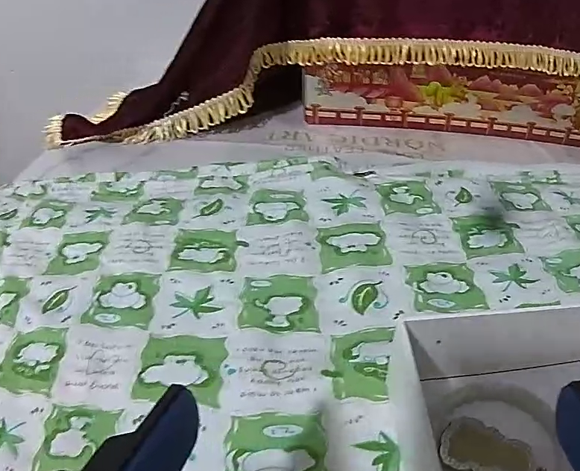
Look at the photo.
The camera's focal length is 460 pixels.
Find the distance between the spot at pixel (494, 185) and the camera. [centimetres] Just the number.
33.8
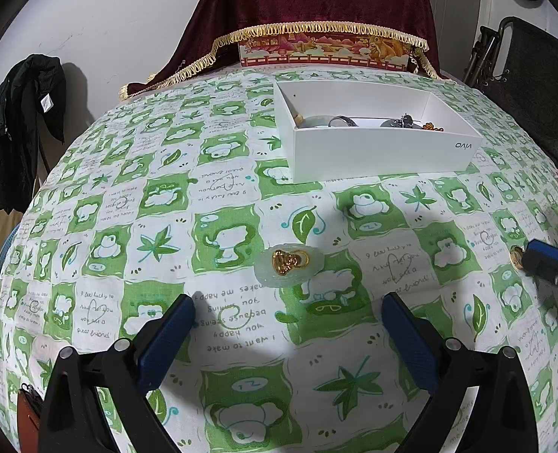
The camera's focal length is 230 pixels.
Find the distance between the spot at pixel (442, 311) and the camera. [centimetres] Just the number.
10.1
